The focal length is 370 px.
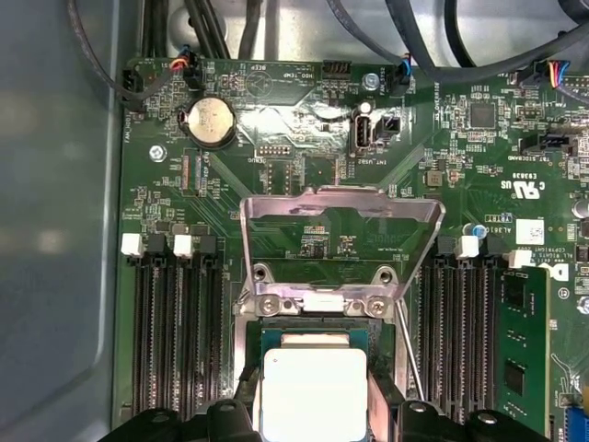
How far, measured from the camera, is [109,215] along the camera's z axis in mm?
155

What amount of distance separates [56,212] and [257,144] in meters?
0.083

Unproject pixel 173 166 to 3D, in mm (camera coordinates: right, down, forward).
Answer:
(-53, -27, 162)

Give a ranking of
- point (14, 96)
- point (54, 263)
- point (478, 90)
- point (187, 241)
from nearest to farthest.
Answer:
point (14, 96) < point (54, 263) < point (187, 241) < point (478, 90)

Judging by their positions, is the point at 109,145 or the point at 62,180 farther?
the point at 109,145

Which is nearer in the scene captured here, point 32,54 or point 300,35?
point 32,54

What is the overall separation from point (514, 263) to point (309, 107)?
108mm

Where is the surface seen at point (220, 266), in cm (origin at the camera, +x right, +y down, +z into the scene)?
(-3.2, 1.8, 16.0)

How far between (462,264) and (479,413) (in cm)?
6.6

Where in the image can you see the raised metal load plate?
(340,203)

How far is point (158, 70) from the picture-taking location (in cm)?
16.3

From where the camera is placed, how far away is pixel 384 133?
0.159m

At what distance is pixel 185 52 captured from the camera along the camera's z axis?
0.482 feet

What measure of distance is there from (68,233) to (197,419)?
0.255 ft

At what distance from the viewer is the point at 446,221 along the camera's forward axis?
16.5 cm

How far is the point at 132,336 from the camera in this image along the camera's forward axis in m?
0.157

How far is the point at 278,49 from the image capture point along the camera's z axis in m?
0.179

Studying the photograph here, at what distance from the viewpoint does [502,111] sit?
16.7cm
